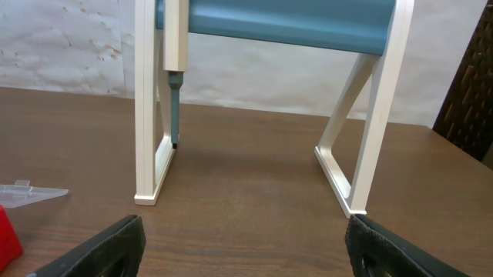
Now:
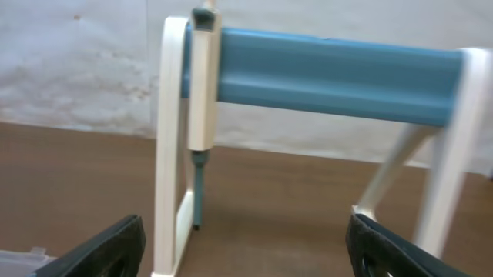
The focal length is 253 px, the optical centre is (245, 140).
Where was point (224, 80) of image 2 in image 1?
[195, 11]
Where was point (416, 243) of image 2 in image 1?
[360, 156]
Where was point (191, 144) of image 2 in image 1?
[167, 65]
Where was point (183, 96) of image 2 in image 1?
[158, 27]
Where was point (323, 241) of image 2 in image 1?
[289, 172]
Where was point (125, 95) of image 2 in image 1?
[97, 53]
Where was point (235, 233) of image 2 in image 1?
[210, 168]
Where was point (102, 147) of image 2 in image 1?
[76, 105]
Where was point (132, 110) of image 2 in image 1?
[105, 69]
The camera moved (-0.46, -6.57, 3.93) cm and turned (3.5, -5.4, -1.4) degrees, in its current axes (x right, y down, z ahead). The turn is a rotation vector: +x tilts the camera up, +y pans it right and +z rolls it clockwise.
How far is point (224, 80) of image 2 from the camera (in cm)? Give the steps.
Match in image 1: (195, 11)
Lens distortion: small
Without the rotation = (195, 11) rotated by (-3.5, 5.4, 1.4) degrees = (223, 31)
Parallax in y = 31 - 80 = -49 px
Pixels from centre = 31 - 140 = -109 px
Depth = (focal length × move down - pixels from centre × move ahead) / parallax = (253 × (-6.57) - (-109) × 3.93) / (-49) = (-1662.21 - (-428.37)) / (-49) = -1233.84 / (-49) = 25.2 cm
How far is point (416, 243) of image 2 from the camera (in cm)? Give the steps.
Match in image 1: (360, 156)
Lens distortion: small
Without the rotation = (360, 156) rotated by (-3.5, 5.4, 1.4) degrees = (390, 176)
Parallax in y = 176 - 243 = -67 px
Pixels from centre = 176 - 140 = 36 px
Depth = (focal length × move down - pixels from centre × move ahead) / parallax = (253 × (-6.57) - 36 × 3.93) / (-67) = (-1662.21 - 141.48) / (-67) = -1803.69 / (-67) = 26.9 cm
